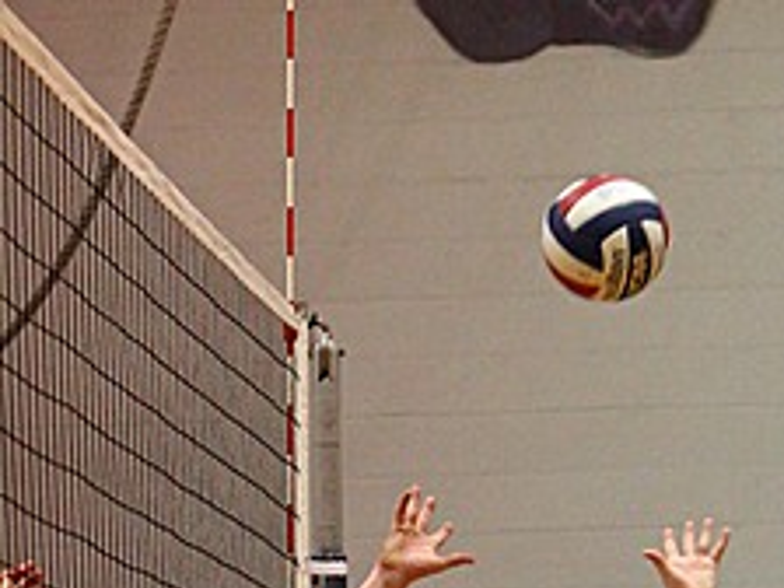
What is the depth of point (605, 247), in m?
10.133
